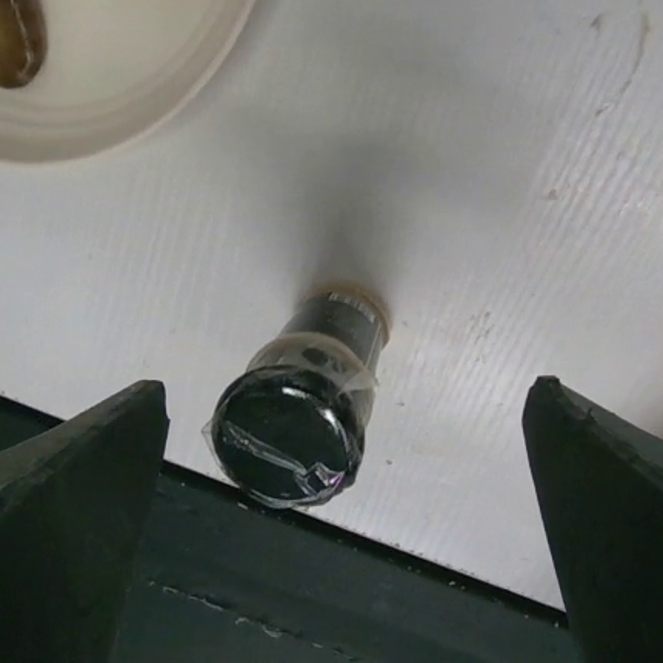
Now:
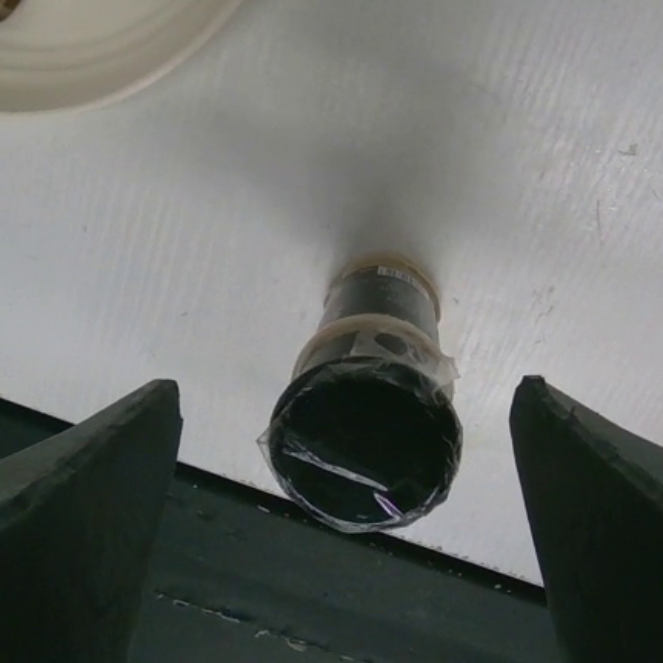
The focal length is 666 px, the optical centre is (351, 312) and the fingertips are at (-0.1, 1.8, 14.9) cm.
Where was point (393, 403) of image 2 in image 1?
[305, 403]
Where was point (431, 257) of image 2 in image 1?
[382, 286]
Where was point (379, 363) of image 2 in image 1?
[295, 371]
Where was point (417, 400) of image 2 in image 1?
[324, 401]
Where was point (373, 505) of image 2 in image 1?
[292, 485]
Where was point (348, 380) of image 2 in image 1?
[269, 383]
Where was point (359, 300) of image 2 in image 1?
[305, 321]
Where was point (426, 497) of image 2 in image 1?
[335, 479]
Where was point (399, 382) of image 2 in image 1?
[309, 386]
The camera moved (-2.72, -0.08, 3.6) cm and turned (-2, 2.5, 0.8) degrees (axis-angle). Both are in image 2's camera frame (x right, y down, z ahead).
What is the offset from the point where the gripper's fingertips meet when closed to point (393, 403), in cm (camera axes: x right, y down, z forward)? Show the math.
Match in image 1: (305, 403)
Lens distortion: small
Without the rotation = (305, 403) rotated by (2, -2.5, -0.8) degrees = (277, 381)
Disparity in x = 277 − 393 = -116 px
Pixels from centre = 277 − 351 = -74 px
Depth = (focal length × move right − pixels from centre × move ahead) ÷ disparity = (666 × (-2.72) − (-74) × 3.6) ÷ (-116) = (-1811.52 − (-266.4)) ÷ (-116) = -1545.12 ÷ (-116) = 13.3 cm
Right of the camera = (x − centre x) × depth ÷ focal length = (393 − 351) × 13.3 ÷ 666 = 0.8 cm
Down from the camera = (y − centre y) × depth ÷ focal length = (403 − 312) × 13.3 ÷ 666 = 1.8 cm
Offset = (right, down, depth) − fingertips = (0.8, 1.8, 13.3) − (-0.1, 1.8, 14.9) = (0.9, 0.0, -1.6) cm
Would the fingertips close on that exact spot? maybe
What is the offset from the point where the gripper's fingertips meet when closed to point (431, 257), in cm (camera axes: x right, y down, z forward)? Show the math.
Match in image 1: (382, 286)
Lens distortion: small
Without the rotation = (382, 286) rotated by (2, -2.5, -0.8) degrees = (352, 262)
Disparity in x = 352 − 431 = -79 px
Pixels from centre = 352 − 351 = 1 px
Depth = (focal length × move right − pixels from centre × move ahead) ÷ disparity = (666 × (-2.72) − 1 × 3.6) ÷ (-79) = (-1811.52 − 3.6) ÷ (-79) = -1815.12 ÷ (-79) = 23.0 cm
Right of the camera = (x − centre x) × depth ÷ focal length = (431 − 351) × 23.0 ÷ 666 = 2.8 cm
Down from the camera = (y − centre y) × depth ÷ focal length = (257 − 312) × 23.0 ÷ 666 = -1.9 cm
Offset = (right, down, depth) − fingertips = (2.8, -1.9, 23.0) − (-0.1, 1.8, 14.9) = (2.9, -3.7, 8.1) cm
Would the fingertips close on that exact spot? no
